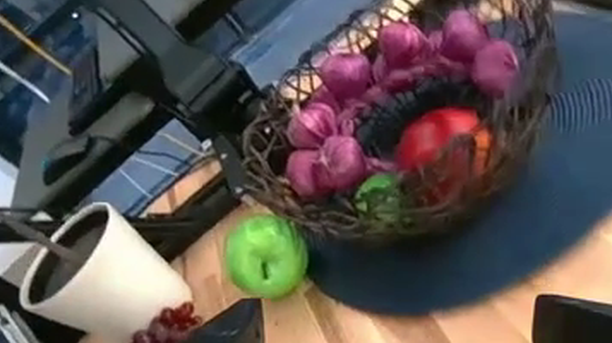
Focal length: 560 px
the basket located at (432, 210) side-to-side offset from the jaws (cm) = right by 5
forward gripper travel left to the basket located at (432, 210) (cm) = 30
the green apple located at (378, 198) camera distance (cm) = 41
